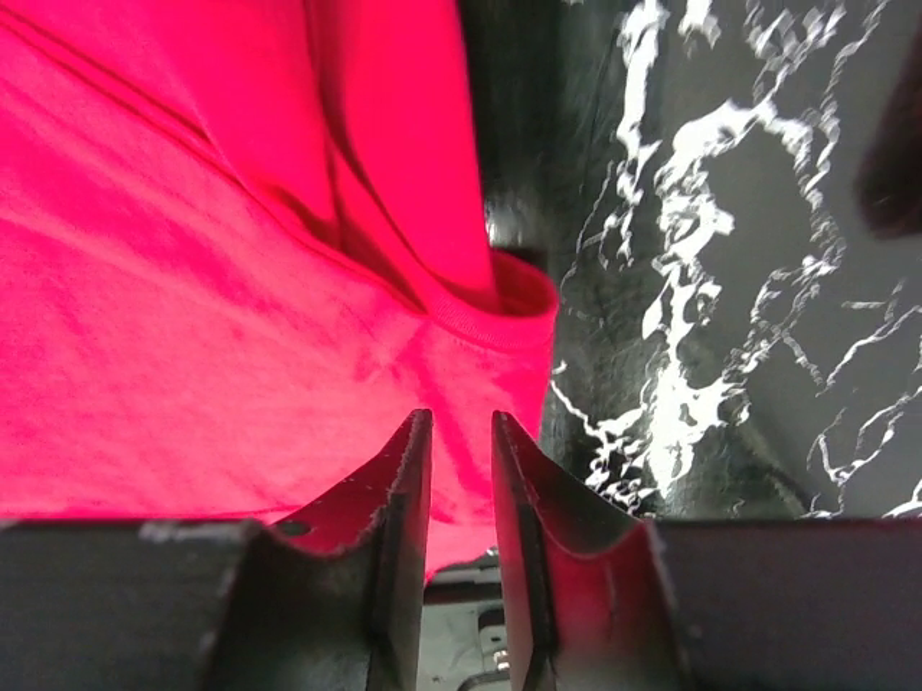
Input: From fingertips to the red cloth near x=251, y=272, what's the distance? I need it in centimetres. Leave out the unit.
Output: 9.2
